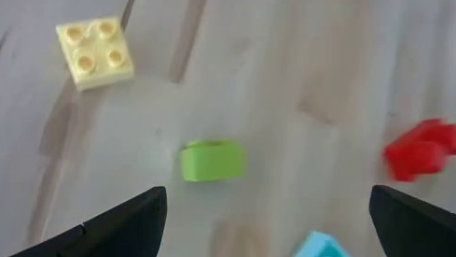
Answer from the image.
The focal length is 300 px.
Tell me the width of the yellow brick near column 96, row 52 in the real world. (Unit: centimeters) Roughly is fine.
3 cm.

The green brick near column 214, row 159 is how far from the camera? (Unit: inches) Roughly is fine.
7 in.

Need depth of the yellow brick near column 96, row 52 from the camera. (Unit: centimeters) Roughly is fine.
16 cm.

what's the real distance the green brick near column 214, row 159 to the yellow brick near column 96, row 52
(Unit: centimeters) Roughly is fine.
9 cm.

